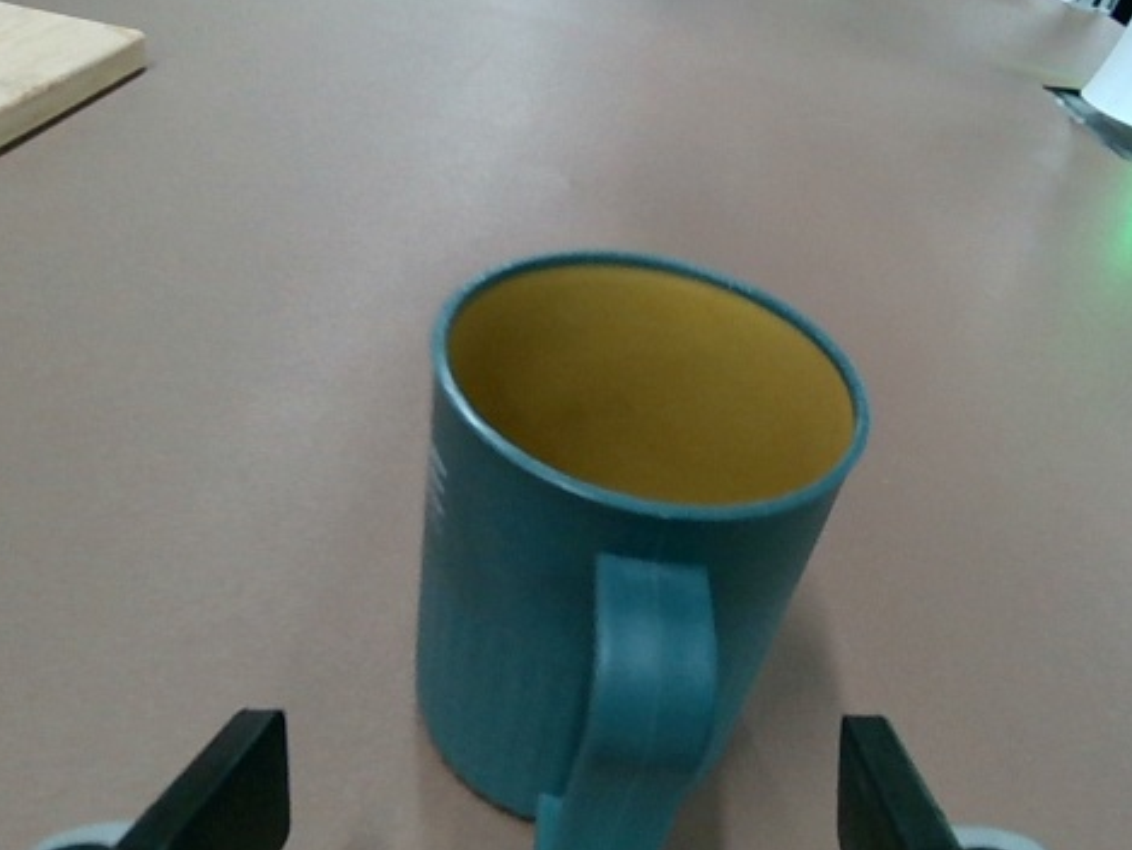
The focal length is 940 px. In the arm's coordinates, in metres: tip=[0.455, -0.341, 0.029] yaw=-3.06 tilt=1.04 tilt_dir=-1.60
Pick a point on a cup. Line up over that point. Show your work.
Cup: pixel (648, 428)
Going straight down, the gripper lands at: (566, 731)
Error right in the image: about 0.014 m
Error up in the image: about 0.070 m
Image right, in the arm's axes = (cos(yaw), sin(yaw)) = (cos(-3.06), sin(-3.06)) = (-0.997, -0.082)
Image up, in the arm's axes = (-sin(yaw), cos(yaw)) = (0.082, -0.997)
Move = error right * image right + error up * image up = 0.014 * (-0.997, -0.082) + 0.070 * (0.082, -0.997) = (-0.008, -0.071) m
New position = tip + move = (0.455, -0.341) + (-0.008, -0.071) = (0.447, -0.412) m
Distance to move = sqrt((-0.008)^2 + (-0.071)^2) = 0.071 m
Already lined up (within 0.02 m)? 0.071 >= 0.02, so no
